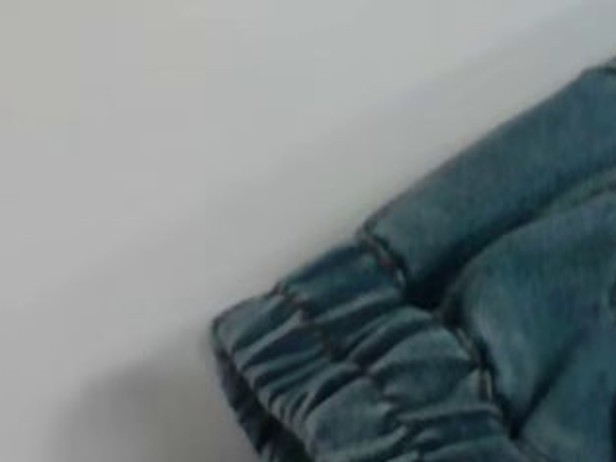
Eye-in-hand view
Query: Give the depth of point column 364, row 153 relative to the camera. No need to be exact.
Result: About 12 inches.
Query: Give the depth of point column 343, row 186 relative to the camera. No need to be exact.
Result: About 12 inches.
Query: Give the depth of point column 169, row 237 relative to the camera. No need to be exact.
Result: About 12 inches.
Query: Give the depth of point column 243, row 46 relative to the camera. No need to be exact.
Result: About 13 inches.
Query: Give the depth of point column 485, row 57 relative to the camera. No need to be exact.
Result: About 13 inches.
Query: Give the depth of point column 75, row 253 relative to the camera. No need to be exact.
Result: About 12 inches.
